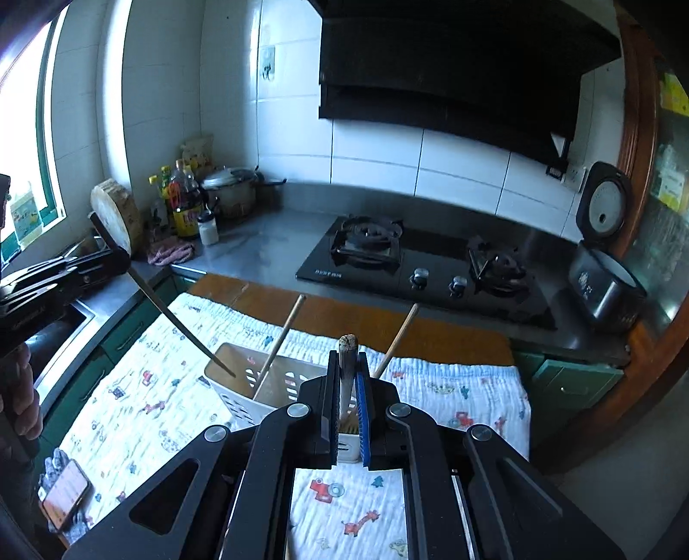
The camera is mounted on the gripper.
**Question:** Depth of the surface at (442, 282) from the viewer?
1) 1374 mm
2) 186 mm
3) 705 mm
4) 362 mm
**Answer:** 3) 705 mm

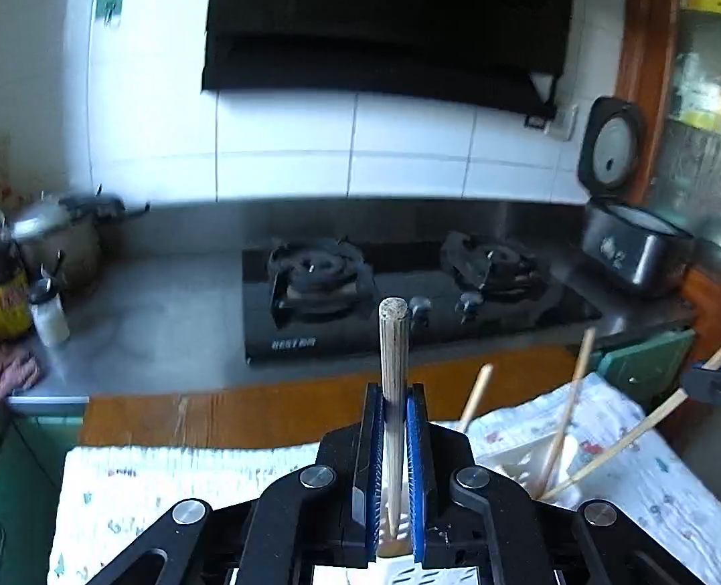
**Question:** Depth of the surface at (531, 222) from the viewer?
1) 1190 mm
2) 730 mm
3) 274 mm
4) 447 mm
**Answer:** 1) 1190 mm

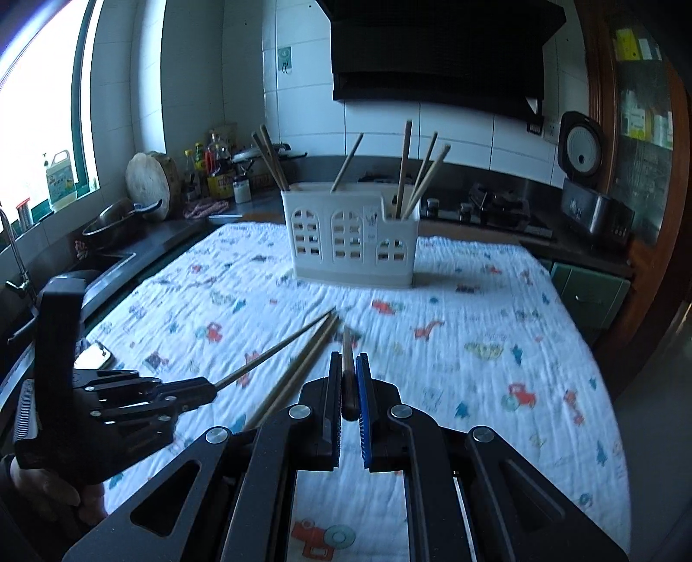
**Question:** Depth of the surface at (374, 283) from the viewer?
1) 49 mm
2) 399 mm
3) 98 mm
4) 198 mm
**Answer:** 2) 399 mm

